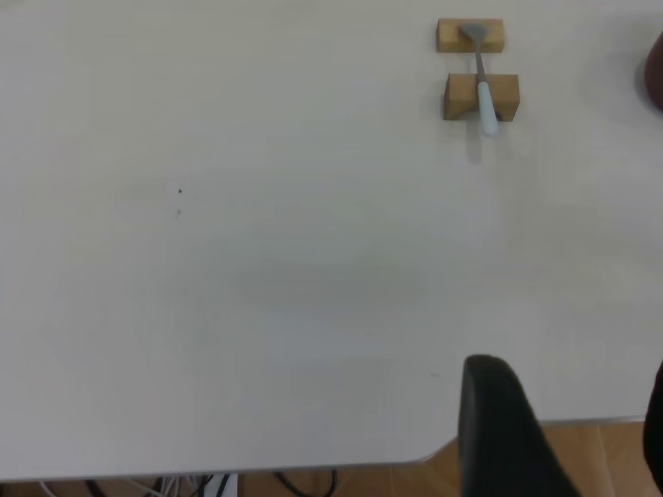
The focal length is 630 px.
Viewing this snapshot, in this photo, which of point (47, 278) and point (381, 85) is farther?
point (381, 85)

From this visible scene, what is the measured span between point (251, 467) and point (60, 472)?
136mm

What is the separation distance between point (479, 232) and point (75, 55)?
43.1 centimetres

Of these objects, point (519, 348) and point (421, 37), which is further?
point (421, 37)

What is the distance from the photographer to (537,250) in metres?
0.53

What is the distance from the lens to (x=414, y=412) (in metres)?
0.47

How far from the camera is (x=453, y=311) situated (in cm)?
50.5

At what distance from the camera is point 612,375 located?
0.48 m

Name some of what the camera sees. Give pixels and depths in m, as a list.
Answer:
- spoon (483,85): 0.563 m

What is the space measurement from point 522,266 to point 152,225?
31.3 cm

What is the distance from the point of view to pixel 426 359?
487mm

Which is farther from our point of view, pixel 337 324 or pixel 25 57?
pixel 25 57

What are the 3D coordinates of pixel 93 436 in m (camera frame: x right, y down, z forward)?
(-0.179, 0.132, 0.467)

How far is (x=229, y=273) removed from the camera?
524 millimetres

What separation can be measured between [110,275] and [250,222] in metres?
0.12

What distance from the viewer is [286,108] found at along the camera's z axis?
60.0 cm

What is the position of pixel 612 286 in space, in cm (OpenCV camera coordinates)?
(21.9, 2.4, 51.2)

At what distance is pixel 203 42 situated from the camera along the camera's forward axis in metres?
0.64
